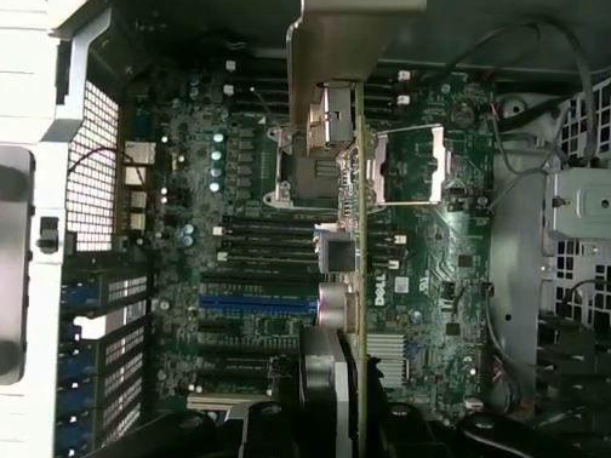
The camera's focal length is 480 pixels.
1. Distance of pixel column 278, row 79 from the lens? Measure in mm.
about 406 mm
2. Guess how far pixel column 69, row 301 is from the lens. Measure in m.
about 0.272 m
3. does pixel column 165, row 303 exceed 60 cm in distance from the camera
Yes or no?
no
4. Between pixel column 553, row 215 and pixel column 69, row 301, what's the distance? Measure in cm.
about 31.7 cm
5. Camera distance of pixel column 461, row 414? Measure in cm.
about 40.4 cm
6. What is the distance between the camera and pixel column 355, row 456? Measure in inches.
about 4.4 in
